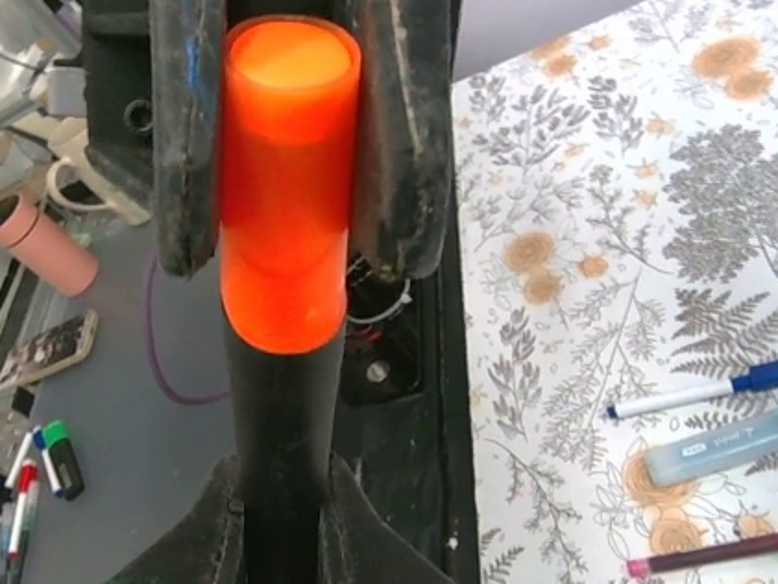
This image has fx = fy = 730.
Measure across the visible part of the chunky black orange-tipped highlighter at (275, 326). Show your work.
True size ≈ 1.3 cm
Edge pixels: (229, 324), (340, 330)
Apparent size = √((340 − 229)² + (330 − 324)²) = 111 px
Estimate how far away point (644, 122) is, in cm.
58.0
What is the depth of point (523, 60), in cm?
70.2
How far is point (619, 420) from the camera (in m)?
0.462
